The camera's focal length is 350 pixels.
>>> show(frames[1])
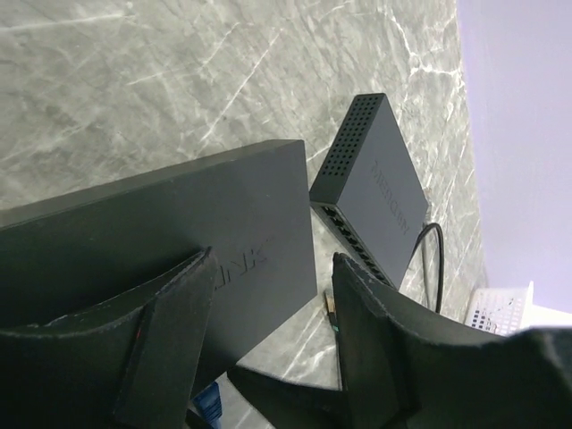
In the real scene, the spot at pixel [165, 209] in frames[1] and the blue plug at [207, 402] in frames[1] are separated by 10.6 cm, point to point.
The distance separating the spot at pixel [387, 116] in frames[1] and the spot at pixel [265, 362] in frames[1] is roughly 19.9 cm.
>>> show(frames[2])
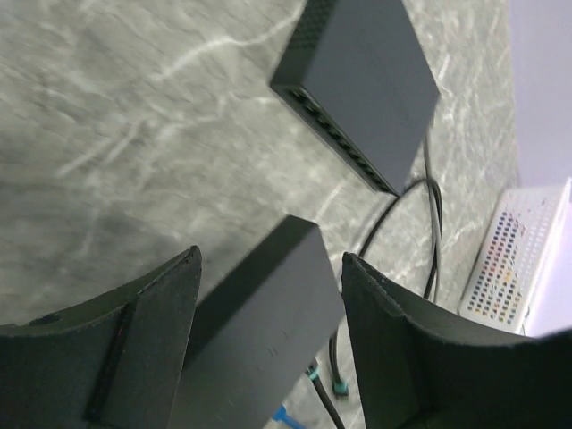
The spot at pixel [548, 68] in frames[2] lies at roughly 52.0 cm from the camera.
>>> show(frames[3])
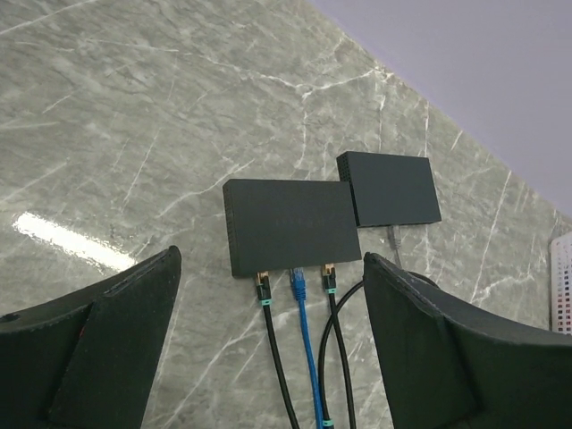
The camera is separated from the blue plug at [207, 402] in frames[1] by 17.6 cm.
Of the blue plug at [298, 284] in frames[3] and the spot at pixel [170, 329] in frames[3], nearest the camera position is the spot at pixel [170, 329] in frames[3].
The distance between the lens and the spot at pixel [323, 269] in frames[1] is 27.5 cm.
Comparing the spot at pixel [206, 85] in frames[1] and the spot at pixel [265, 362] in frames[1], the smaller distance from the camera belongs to the spot at pixel [206, 85] in frames[1].
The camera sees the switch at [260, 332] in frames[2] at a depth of 20.2 cm.
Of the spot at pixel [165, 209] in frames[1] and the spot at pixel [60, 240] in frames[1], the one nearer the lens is the spot at pixel [60, 240] in frames[1].
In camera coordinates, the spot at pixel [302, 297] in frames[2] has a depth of 22.5 cm.
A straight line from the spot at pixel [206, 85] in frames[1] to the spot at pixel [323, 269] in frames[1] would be 16.4 cm long.
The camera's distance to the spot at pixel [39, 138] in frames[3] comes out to 31.2 cm.
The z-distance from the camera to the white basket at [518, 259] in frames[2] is 62.6 cm.
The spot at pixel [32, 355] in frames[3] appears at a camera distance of 6.4 cm.
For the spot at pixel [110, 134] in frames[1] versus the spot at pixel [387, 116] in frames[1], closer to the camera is the spot at pixel [110, 134] in frames[1].
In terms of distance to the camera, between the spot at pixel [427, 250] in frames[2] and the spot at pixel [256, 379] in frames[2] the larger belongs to the spot at pixel [427, 250] in frames[2].
